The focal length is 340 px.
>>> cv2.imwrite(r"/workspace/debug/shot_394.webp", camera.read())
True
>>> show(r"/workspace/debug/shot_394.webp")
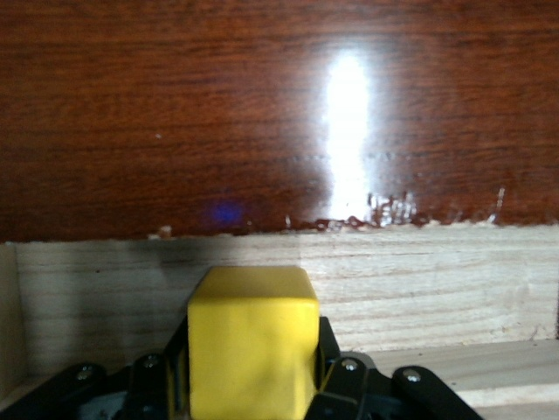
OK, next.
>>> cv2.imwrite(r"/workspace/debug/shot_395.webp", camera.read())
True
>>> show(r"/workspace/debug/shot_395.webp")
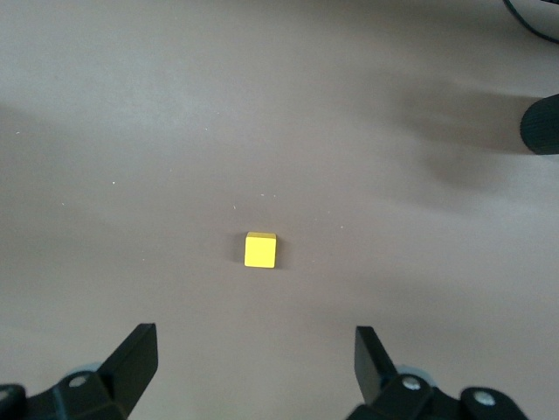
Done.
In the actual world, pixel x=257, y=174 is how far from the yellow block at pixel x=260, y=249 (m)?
0.13
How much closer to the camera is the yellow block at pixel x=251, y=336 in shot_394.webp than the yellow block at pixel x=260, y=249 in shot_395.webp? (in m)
0.43
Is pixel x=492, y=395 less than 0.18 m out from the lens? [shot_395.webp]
Yes
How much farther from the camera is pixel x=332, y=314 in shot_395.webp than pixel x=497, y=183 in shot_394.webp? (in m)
0.53
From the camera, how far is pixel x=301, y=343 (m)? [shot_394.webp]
0.13
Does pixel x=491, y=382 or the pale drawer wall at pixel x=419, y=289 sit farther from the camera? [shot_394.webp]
pale drawer wall at pixel x=419, y=289
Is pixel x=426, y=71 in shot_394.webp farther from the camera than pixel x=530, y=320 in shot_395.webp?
No
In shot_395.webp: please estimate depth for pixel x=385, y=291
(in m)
0.61
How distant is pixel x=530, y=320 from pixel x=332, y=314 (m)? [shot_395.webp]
0.36
